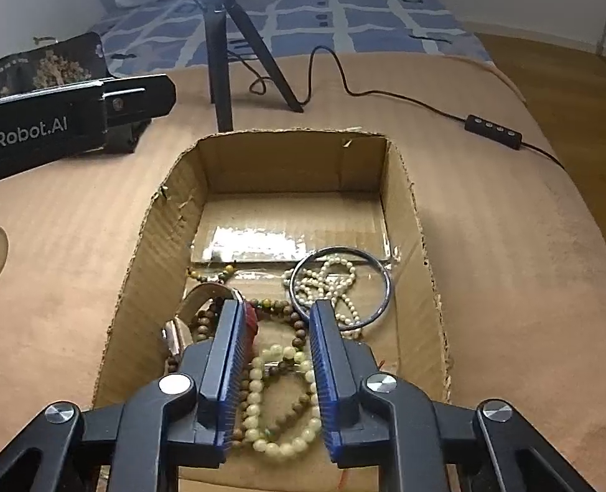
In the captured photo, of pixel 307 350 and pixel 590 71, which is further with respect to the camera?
pixel 590 71

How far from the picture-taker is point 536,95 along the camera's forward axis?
3.499ft

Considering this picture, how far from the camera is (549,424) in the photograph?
197mm

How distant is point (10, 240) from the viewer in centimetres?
32.4

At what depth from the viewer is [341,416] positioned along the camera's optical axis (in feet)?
0.26

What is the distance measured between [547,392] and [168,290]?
0.908 feet

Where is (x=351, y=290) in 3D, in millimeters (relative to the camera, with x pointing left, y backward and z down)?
(-34, -270, 32)

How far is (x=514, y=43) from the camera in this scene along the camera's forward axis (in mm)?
1339

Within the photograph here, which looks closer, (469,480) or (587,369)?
(469,480)

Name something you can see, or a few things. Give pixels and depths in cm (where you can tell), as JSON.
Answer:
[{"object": "bed", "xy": [522, 235], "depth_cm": 29.6}, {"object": "cardboard box", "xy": [416, 235], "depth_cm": 23.0}, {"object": "metal bangle", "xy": [388, 291]}, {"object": "pearl strand", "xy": [335, 278]}, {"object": "pale bead bracelet", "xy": [279, 396]}]

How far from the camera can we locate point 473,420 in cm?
7.5

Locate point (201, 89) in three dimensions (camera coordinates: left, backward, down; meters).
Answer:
(0.139, -0.487, -0.217)

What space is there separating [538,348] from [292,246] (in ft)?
0.67

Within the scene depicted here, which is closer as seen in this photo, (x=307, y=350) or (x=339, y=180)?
(x=307, y=350)

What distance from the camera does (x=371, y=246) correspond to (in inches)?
11.43

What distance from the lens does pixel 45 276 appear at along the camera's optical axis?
294 mm

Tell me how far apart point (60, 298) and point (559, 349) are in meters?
0.40

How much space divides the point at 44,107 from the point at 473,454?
0.423 ft
